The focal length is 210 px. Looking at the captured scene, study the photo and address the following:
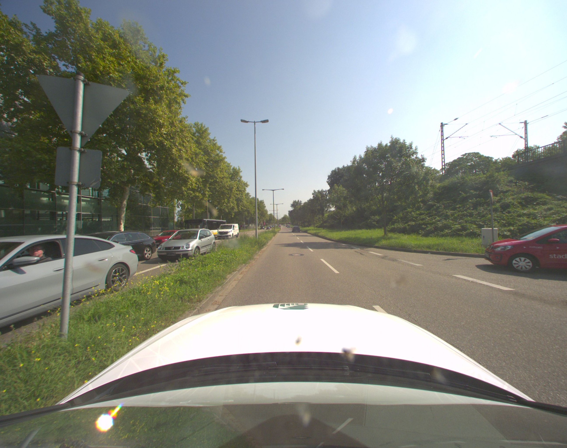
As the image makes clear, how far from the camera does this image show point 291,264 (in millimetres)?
8251

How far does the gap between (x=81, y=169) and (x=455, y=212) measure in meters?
28.7

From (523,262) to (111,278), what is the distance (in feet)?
37.2

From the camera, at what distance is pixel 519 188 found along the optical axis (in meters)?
17.3

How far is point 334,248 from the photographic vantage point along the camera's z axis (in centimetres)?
1393

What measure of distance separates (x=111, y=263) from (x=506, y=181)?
90.8 ft

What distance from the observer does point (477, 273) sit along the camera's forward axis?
6334 millimetres

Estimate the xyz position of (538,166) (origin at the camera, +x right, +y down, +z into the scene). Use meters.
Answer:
(21.56, -4.74, 18.23)

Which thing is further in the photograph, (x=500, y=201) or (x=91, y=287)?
(x=500, y=201)

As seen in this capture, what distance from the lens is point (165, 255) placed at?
9.22 m

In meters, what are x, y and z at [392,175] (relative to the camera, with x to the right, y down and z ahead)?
(8.66, -3.84, 17.48)

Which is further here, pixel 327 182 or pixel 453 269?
pixel 327 182

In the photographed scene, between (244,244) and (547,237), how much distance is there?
11359 mm

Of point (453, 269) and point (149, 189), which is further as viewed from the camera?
point (149, 189)

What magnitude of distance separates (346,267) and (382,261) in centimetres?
198

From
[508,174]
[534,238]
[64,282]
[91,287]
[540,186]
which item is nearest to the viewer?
[64,282]

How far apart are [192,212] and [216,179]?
851 centimetres

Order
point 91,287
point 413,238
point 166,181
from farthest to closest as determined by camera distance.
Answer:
1. point 166,181
2. point 413,238
3. point 91,287

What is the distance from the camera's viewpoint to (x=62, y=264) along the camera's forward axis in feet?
12.8

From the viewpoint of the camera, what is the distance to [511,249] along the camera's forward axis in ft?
21.8

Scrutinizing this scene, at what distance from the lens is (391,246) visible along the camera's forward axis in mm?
13410

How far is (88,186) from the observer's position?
20.8m

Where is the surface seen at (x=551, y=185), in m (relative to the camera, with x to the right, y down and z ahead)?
(19.64, -2.76, 15.79)
